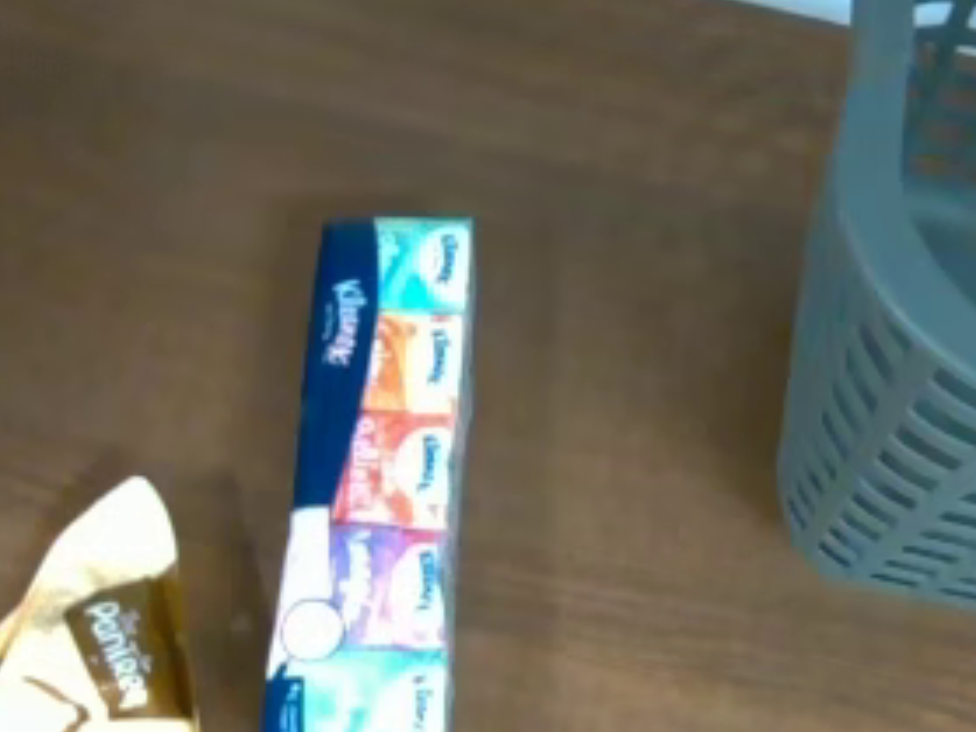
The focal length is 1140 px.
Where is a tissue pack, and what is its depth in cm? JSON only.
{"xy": [362, 632], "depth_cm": 47.0}
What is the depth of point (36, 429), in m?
0.557
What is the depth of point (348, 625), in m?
0.470
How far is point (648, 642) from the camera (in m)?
0.539
